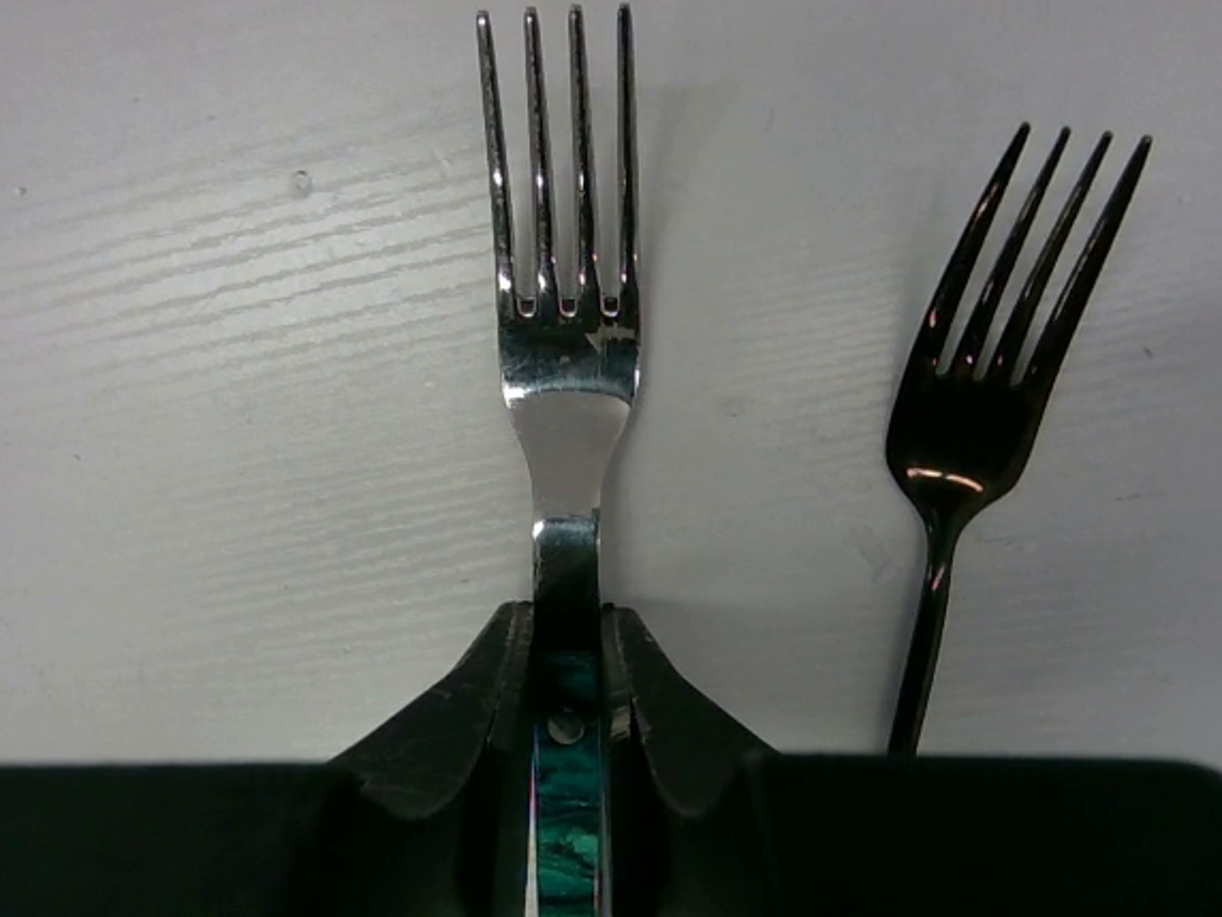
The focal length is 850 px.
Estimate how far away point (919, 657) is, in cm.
14.4
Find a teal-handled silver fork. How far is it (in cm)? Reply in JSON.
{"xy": [565, 340], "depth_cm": 13.9}
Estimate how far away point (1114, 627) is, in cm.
14.2
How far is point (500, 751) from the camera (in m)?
0.085
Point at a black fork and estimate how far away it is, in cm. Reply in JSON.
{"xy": [981, 426], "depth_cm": 13.7}
